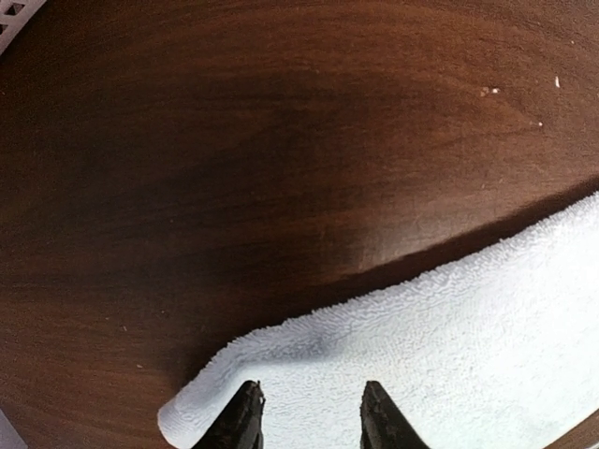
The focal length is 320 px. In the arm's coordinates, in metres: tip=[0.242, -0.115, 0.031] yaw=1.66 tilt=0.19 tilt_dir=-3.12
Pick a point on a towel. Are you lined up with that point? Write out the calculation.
Towel: at (481, 346)
Where the gripper would land: (309, 354)
Offset right in the picture ≈ 0.076 m
Offset up in the picture ≈ -0.003 m
Picture right, in the arm's axes = (cos(yaw), sin(yaw)) = (cos(1.66), sin(1.66)) = (-0.089, 0.996)
Picture up, in the arm's axes = (-sin(yaw), cos(yaw)) = (-0.996, -0.089)
Move = offset right × picture right + offset up × picture up = 0.076 × (-0.089, 0.996) + (-0.003) × (-0.996, -0.089) = (-0.004, 0.076) m
Goal = tip + move = (0.242, -0.115) + (-0.004, 0.076) = (0.238, -0.039) m
Distance to move = √((-0.004)² + 0.076²) = 0.076 m
Lined up (within 0.02 m)? 0.076 ≥ 0.02, so no
